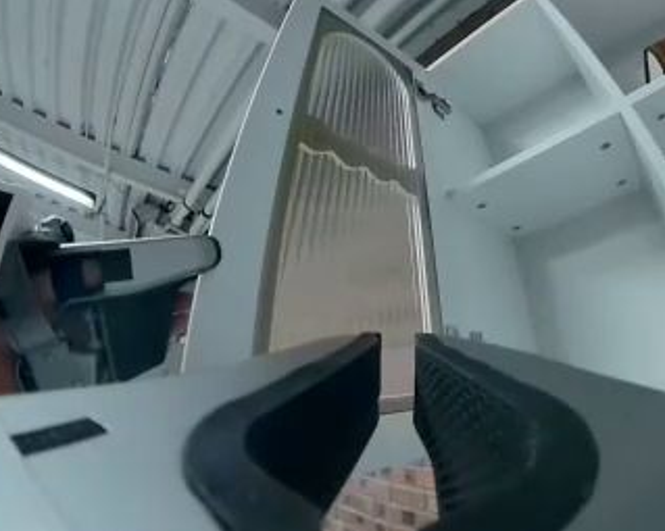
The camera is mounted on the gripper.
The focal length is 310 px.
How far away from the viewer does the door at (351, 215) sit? 0.326 meters
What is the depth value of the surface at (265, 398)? 0.076 meters
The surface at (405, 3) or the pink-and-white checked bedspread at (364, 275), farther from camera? not in view
